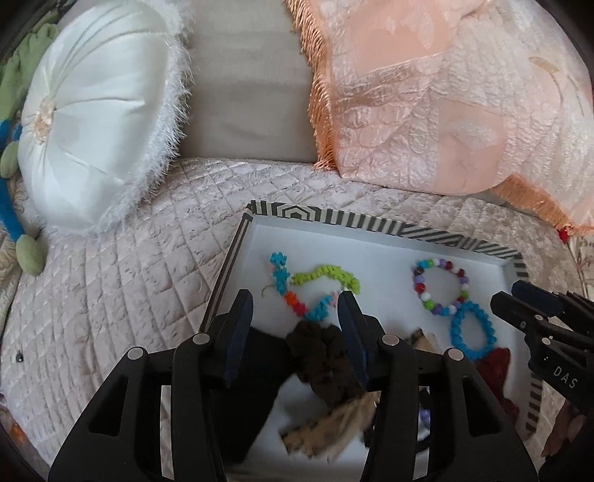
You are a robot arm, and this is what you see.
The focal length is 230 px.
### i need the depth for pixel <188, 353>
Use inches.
Looks like 2.6 inches.

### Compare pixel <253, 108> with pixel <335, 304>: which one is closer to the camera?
I'd say pixel <335, 304>.

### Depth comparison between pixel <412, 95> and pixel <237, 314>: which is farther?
The farther one is pixel <412, 95>.

